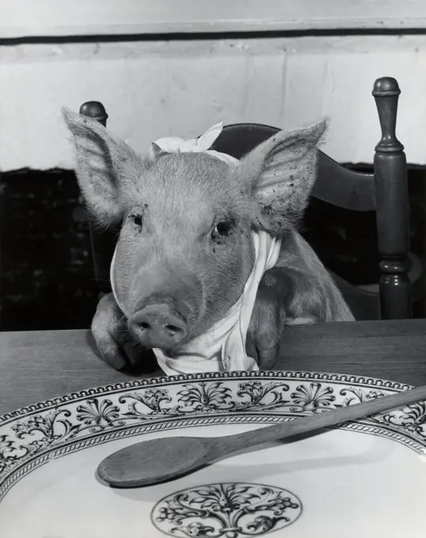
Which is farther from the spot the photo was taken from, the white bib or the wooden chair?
The wooden chair
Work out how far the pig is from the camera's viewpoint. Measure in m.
About 1.30 metres
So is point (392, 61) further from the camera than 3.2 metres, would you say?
Nope
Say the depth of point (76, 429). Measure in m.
About 1.04 metres
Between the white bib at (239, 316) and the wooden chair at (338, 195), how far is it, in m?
About 0.40 metres
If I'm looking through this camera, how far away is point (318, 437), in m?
About 1.04 metres
